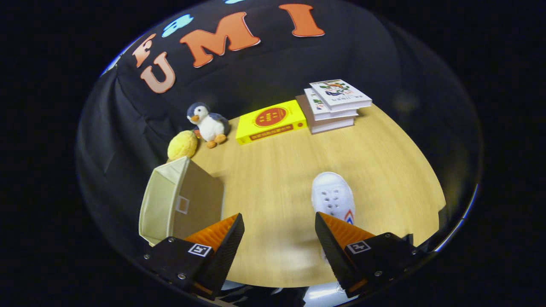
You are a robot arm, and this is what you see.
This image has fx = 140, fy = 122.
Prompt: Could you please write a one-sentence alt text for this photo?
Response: A wide-angle view past two gripper fingers shows a tabletop with assorted objects in front of a dark backdrop with large letters.

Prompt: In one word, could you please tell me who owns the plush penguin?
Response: Unknown

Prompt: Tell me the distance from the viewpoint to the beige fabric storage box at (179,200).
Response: 22 cm

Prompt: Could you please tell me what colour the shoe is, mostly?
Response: Mostly white

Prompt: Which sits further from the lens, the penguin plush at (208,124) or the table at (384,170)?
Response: the penguin plush

